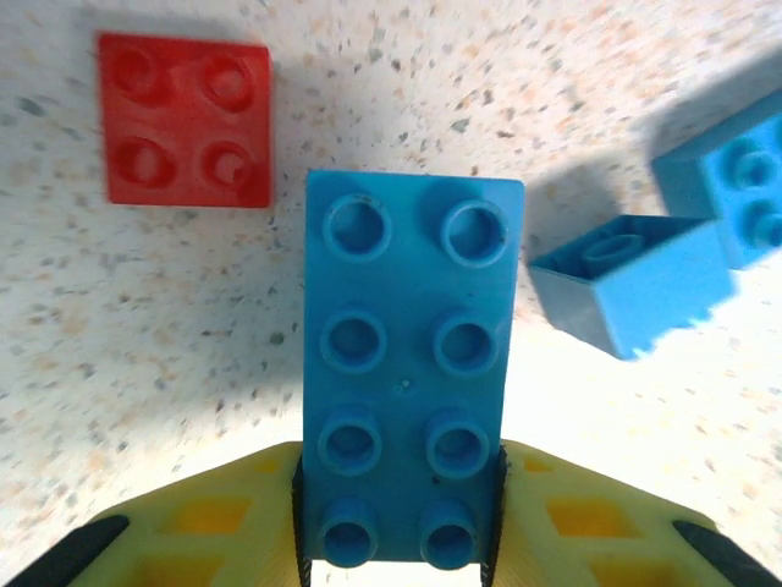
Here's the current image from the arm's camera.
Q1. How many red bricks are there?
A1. Just one.

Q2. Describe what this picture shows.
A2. A gripper with yellow fingers holds a toy brick above a pale speckled surface, with other toy bricks lying around.

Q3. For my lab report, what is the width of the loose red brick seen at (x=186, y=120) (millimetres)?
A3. about 32 mm

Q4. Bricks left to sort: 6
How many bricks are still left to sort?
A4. There are 6 bricks left to sort.

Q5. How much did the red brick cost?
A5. The photo can't tell me that.

